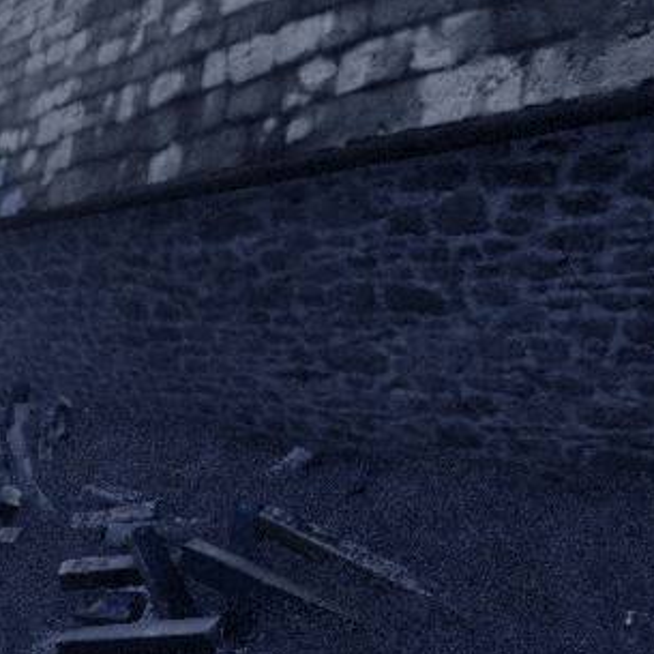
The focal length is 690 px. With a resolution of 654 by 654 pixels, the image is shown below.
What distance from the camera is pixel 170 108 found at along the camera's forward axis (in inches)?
204

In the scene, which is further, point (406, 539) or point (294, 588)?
point (406, 539)

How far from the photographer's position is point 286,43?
469 centimetres

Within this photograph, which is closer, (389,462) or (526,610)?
(526,610)

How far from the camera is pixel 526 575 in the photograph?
4223 millimetres

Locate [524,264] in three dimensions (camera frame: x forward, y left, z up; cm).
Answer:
(435, -110, 34)

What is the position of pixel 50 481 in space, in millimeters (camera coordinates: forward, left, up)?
(6708, 2908, -1628)

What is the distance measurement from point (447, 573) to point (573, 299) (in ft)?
5.93

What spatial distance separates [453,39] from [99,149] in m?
2.95

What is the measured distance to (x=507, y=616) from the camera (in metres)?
3.94

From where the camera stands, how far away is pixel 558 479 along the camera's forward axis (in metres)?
5.13

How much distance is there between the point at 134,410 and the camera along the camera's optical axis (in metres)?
7.26

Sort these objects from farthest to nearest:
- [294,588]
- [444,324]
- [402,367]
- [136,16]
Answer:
[136,16] → [402,367] → [444,324] → [294,588]

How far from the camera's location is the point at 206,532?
5.35 meters

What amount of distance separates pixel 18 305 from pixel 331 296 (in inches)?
160

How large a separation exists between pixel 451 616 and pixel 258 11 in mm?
4185

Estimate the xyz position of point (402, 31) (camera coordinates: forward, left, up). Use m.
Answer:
(4.21, -0.38, 1.65)

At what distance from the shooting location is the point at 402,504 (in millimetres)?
5023

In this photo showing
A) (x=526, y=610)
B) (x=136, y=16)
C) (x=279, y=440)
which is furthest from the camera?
(x=279, y=440)

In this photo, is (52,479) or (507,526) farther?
(52,479)

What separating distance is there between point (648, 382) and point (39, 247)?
5.23 m

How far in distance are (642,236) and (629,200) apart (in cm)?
21

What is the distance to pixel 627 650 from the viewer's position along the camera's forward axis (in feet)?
12.5
